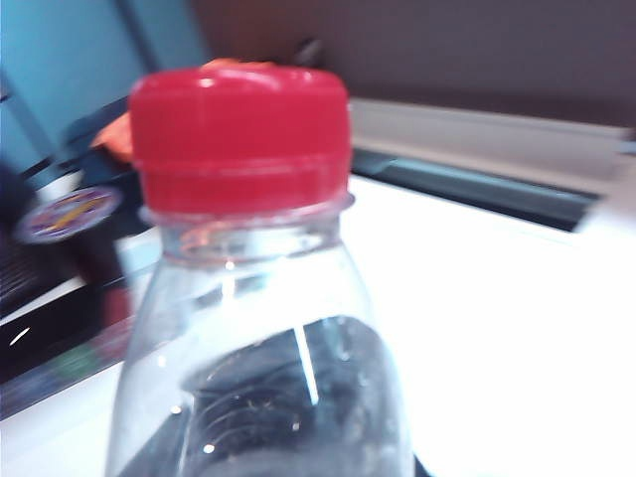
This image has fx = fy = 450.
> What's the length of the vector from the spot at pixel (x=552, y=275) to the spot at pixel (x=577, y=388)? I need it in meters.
Around 0.108 m.
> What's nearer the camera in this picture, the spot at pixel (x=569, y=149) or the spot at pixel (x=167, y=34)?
The spot at pixel (x=569, y=149) is closer.
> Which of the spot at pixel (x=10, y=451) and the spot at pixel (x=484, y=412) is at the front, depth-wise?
The spot at pixel (x=484, y=412) is closest.
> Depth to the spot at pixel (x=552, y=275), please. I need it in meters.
It's roughly 0.385 m from the lens.
